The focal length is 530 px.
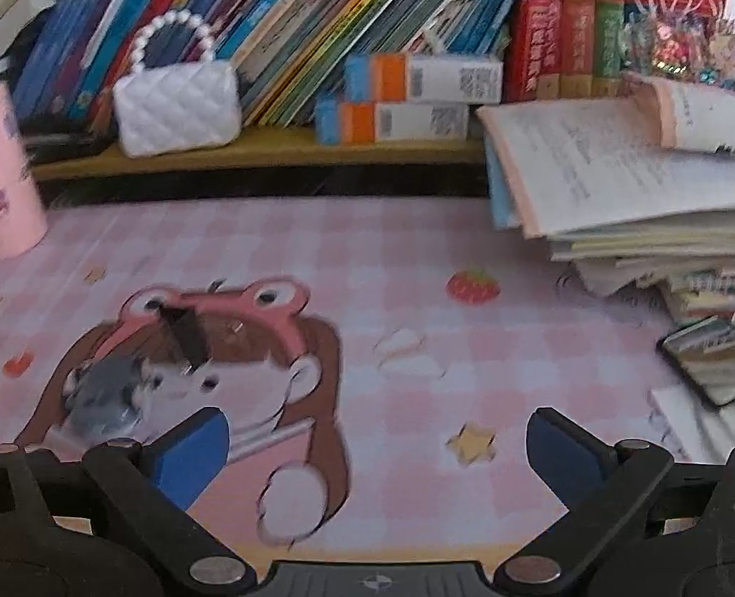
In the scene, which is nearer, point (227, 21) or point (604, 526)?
point (604, 526)

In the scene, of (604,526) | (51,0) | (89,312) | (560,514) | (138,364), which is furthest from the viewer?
(51,0)

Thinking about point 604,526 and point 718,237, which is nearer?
point 604,526

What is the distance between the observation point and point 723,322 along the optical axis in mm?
320

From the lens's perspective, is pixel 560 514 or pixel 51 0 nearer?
pixel 560 514

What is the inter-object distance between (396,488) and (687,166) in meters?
0.27

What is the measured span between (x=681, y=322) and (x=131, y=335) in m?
0.39

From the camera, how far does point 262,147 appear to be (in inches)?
20.42

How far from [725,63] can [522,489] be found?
49.0cm

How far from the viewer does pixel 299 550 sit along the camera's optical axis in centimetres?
23.0

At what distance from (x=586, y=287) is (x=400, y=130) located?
238mm

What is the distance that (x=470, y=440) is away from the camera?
0.918 ft

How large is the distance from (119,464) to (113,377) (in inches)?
8.00

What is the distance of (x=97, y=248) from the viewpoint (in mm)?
455

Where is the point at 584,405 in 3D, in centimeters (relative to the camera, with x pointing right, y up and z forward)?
(12.7, -6.3, 29.1)

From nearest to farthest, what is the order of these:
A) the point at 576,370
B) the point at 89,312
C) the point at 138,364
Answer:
1. the point at 138,364
2. the point at 576,370
3. the point at 89,312

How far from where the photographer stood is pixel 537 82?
52.7cm

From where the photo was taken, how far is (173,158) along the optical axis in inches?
20.17

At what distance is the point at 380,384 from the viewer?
1.034 feet

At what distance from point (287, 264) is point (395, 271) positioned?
0.09 m

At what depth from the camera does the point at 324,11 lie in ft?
1.61

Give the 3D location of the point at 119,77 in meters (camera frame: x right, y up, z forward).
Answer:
(-0.271, 0.240, 0.504)

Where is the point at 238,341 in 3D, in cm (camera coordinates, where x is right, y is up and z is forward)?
(-8.6, -2.9, 35.0)
